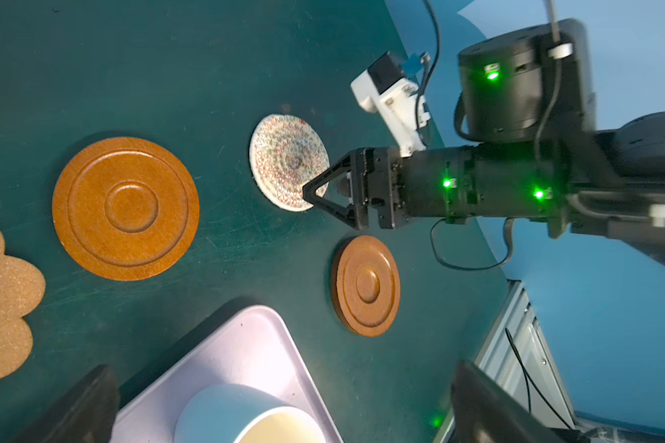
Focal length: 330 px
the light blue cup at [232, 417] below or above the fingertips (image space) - Below.
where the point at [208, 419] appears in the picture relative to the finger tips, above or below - Below.
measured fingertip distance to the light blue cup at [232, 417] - 146 mm.
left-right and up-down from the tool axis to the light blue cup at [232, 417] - Left: 30 mm, then down: 128 mm.
